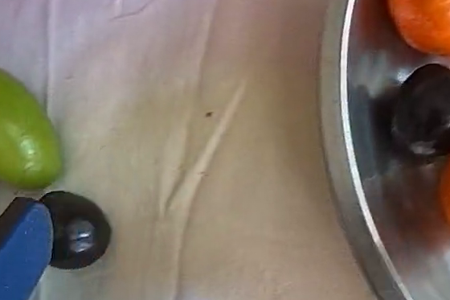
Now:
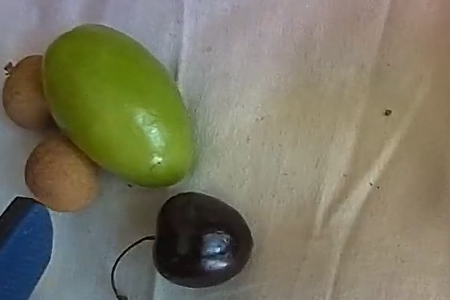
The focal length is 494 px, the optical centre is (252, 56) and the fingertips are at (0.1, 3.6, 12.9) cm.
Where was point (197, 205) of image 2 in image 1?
[65, 201]
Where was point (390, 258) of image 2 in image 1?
[222, 233]
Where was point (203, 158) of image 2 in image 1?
[69, 165]
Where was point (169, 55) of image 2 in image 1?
[40, 84]
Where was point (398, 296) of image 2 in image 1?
[233, 264]
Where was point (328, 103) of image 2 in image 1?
[163, 111]
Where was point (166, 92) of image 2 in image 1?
[38, 113]
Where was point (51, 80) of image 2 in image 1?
out of view
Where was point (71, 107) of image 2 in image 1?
out of view
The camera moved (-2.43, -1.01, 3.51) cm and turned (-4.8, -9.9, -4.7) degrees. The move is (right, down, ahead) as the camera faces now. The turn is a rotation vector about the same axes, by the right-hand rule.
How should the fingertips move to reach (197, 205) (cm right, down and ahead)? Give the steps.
In image 1: (65, 201)
Lens distortion: significant, but it mostly cancels in the depth
Corrected for the turn = (65, 201) rotated by (4.8, 9.9, 4.7) degrees = (151, 140)
Shift in y = 140 − 205 = -65 px
Pixels from centre = 140 − 56 = 84 px
Depth = (focal length × move down − pixels from centre × move ahead) / shift = (494 × (-1.01) − 84 × 3.51) / (-65) = (-498.94 − 294.84) / (-65) = -793.78 / (-65) = 12.2 cm
Right of the camera = (x − centre x) × depth / focal length = (197 − 252) × 12.2 / 494 = -1.4 cm
Down from the camera = (y − centre y) × depth / focal length = (205 − 56) × 12.2 / 494 = 3.7 cm
Offset = (right, down, depth) − fingertips = (-1.4, 3.7, 12.2) − (0.1, 3.6, 12.9) = (-1.5, 0.1, -0.7) cm
Would the fingertips close on that exact spot? yes
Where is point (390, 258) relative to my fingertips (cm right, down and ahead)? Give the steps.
In image 1: (222, 233)
Lens distortion: too large to triangulate
Depth by eye ≈ 12.2 cm
Right of the camera ≈ 3.7 cm
Down from the camera ≈ 5.4 cm
Offset = (right, down, depth) − fingertips = (3.7, 5.4, 12.2) − (0.1, 3.6, 12.9) = (3.6, 1.8, -0.7) cm
Would the fingertips close on that exact spot? maybe
